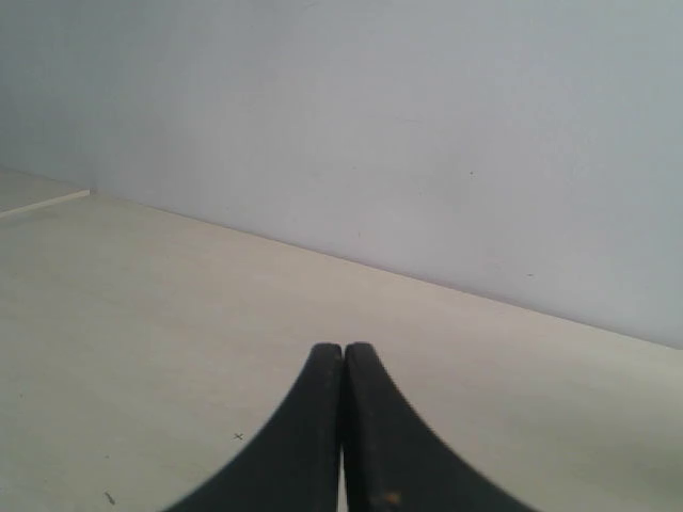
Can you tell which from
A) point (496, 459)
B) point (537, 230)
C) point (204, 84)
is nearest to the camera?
point (496, 459)

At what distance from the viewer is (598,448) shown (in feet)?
1.462

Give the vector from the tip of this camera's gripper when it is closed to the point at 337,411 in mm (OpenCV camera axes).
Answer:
(-2, -4, -31)

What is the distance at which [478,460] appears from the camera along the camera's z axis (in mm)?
423

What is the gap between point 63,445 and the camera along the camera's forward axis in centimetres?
40.7

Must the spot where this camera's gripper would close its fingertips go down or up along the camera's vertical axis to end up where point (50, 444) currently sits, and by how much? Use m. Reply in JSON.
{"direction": "down", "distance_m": 0.127}

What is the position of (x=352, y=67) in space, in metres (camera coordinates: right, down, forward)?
(0.016, -0.216, 0.685)

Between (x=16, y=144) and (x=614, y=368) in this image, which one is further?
(x=16, y=144)

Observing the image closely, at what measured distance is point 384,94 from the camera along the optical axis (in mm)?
681

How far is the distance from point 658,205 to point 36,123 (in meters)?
0.991

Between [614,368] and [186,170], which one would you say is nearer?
[614,368]

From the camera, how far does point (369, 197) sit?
29.21 inches

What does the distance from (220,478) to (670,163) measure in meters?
0.647

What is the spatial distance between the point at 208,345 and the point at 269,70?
1.289 feet

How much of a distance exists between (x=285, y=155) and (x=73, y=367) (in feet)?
1.325

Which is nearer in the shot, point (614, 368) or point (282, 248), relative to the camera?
point (614, 368)

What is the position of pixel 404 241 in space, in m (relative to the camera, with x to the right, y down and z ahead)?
(0.092, 0.010, 0.744)

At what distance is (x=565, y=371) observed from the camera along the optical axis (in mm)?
547

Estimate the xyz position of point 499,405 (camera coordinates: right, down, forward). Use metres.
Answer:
(0.147, 0.158, 0.488)

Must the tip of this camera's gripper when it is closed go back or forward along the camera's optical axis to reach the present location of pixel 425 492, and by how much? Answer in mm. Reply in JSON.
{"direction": "back", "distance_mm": 56}

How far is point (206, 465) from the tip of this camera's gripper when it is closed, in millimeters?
327

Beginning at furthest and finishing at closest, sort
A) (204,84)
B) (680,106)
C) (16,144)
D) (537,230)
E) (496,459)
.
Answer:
1. (16,144)
2. (204,84)
3. (537,230)
4. (680,106)
5. (496,459)

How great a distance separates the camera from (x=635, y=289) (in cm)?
64.2

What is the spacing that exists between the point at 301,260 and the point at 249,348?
225mm

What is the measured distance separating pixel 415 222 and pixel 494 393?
28.3 centimetres

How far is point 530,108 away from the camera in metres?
0.619

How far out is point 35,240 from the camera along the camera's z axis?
74.8 cm
